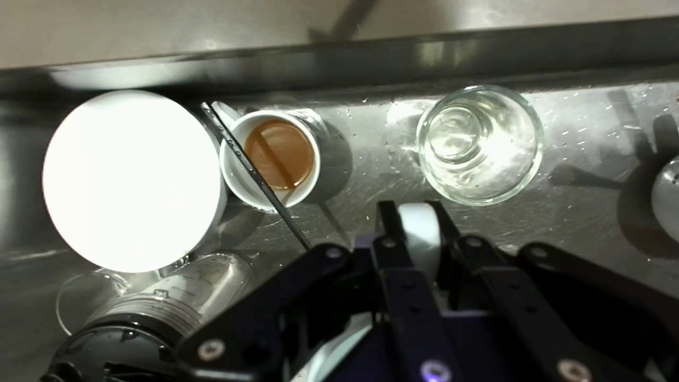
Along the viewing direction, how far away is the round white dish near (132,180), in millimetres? around 346 millimetres
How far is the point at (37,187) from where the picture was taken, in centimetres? around 37.7 centimetres
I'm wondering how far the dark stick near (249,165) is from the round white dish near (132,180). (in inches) around 4.3 inches
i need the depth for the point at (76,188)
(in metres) around 0.351 metres
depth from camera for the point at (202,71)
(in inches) around 9.9 inches
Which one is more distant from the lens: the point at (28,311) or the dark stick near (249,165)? the point at (28,311)
